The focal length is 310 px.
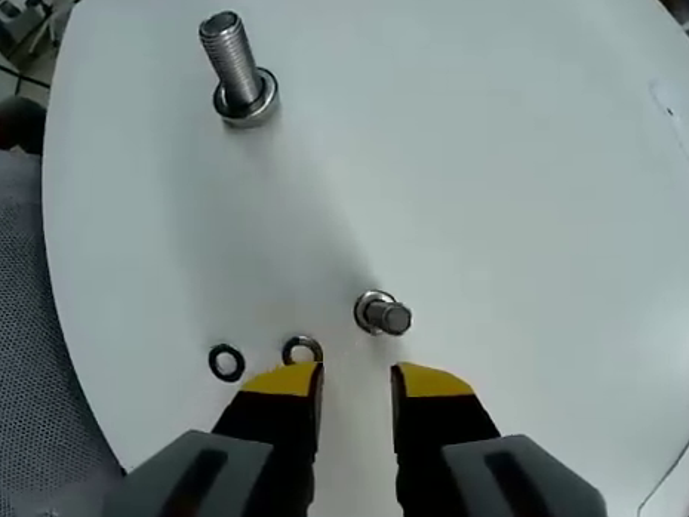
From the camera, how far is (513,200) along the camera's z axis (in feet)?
0.509

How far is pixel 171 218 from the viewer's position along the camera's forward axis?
15.0cm

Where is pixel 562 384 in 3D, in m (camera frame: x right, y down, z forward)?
(0.128, 0.078, 0.142)

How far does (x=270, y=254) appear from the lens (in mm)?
149

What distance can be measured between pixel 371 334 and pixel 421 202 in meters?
0.070

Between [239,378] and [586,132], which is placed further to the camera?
[586,132]

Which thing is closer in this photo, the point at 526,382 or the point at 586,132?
the point at 526,382

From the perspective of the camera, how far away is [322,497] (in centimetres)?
13.2

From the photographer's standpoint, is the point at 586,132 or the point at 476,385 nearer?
the point at 476,385

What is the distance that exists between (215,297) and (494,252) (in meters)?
0.144

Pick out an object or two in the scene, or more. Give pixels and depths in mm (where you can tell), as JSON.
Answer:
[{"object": "dark washer", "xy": [225, 360], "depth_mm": 141}, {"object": "smaller stud", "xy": [380, 314]}, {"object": "white table", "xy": [516, 98], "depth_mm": 165}, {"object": "lighter washer", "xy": [301, 350], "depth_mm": 143}, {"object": "large threaded stud", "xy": [233, 68], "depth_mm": 116}]

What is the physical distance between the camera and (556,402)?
14.0 cm

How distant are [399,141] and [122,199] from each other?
166 millimetres

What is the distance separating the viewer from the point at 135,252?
0.147m

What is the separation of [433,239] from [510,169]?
6.6cm

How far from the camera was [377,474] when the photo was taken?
135 millimetres

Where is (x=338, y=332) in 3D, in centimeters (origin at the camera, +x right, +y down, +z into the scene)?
(-0.3, 3.5, 14.5)

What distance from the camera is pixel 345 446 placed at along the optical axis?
13.7 cm
